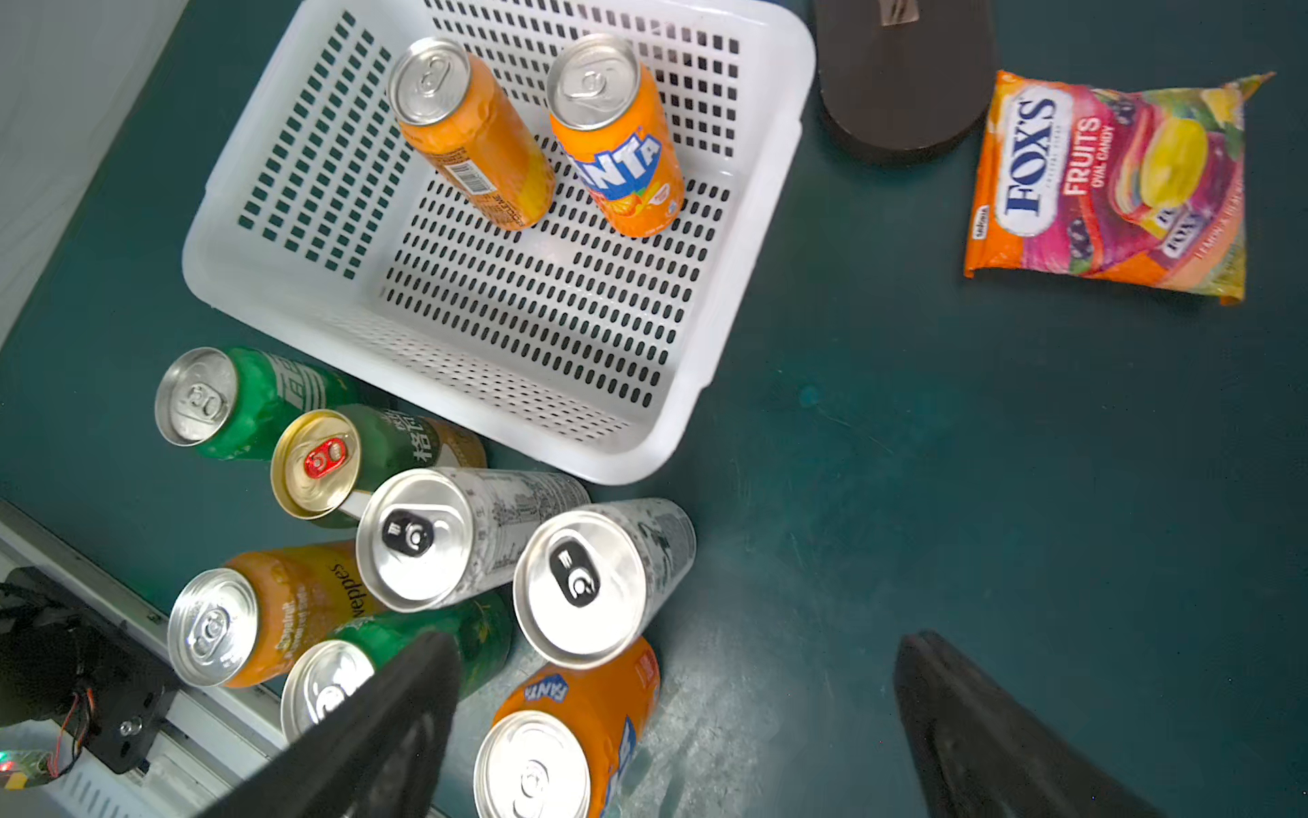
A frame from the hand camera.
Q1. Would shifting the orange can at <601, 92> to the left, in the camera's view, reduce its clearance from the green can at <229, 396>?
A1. Yes.

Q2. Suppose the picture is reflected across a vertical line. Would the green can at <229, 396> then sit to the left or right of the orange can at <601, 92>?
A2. Right.

